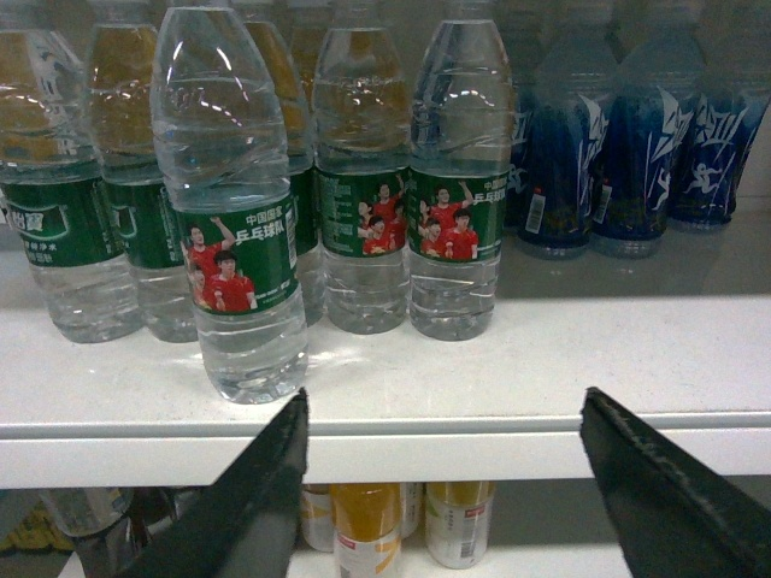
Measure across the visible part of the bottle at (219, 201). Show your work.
Physical span ≈ 5.4 cm
Edges: (177, 211), (288, 186)
Span in the image = √((288 − 177)² + (211 − 186)²) = 114 px
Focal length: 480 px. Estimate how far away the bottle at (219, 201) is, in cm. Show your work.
Distance from the camera = focal length × physical span ÷ span in the image = 480 × 5.4 ÷ 114 = 22.7 cm
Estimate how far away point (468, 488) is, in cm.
43.9
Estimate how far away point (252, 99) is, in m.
0.216
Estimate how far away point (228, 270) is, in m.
0.234
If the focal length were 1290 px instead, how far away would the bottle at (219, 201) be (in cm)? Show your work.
Distance from the camera = focal length × physical span ÷ span in the image = 1290 × 5.4 ÷ 114 = 61.1 cm
